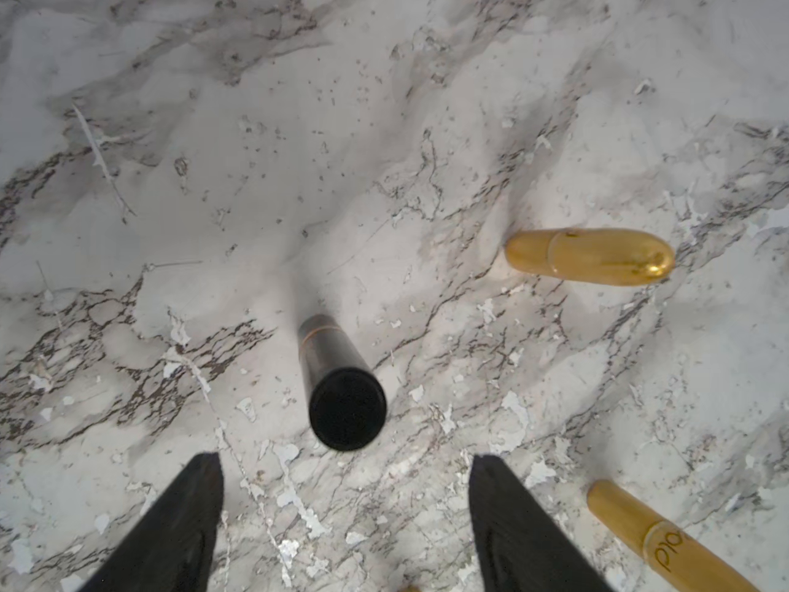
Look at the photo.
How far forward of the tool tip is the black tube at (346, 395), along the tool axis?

~12mm

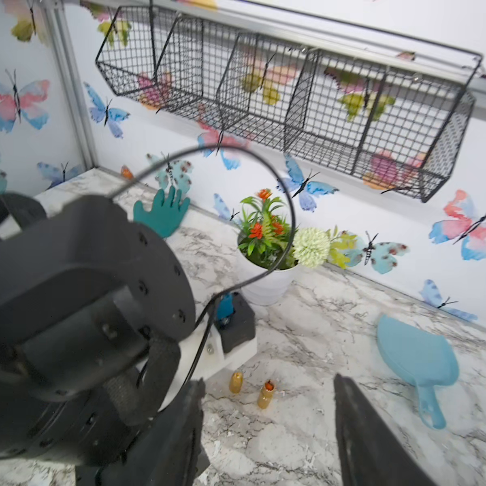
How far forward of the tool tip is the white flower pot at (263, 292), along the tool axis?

~344mm

